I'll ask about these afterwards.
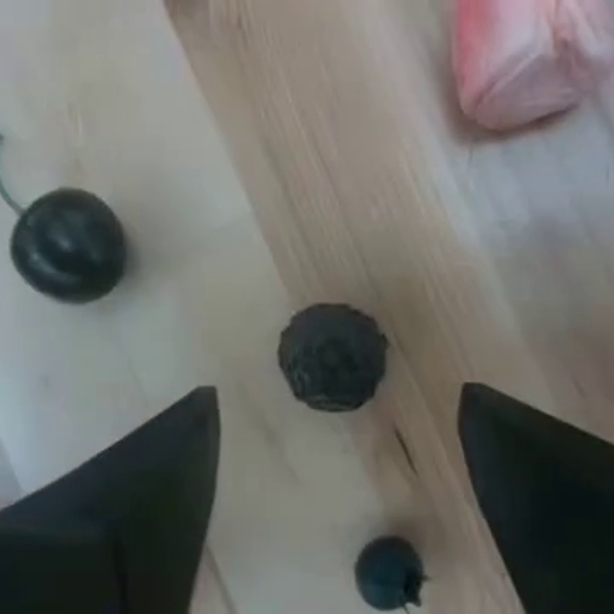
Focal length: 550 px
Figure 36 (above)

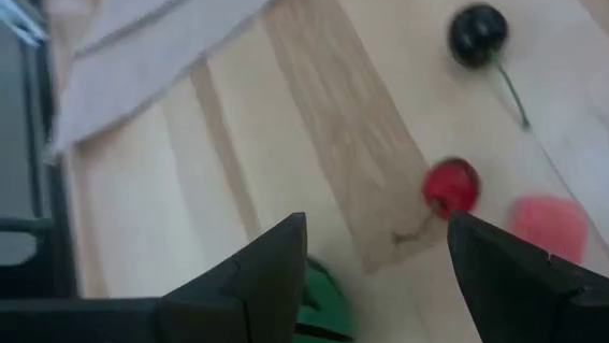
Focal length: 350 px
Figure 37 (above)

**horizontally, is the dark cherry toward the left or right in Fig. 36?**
left

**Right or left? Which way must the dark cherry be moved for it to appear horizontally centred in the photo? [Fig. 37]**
left

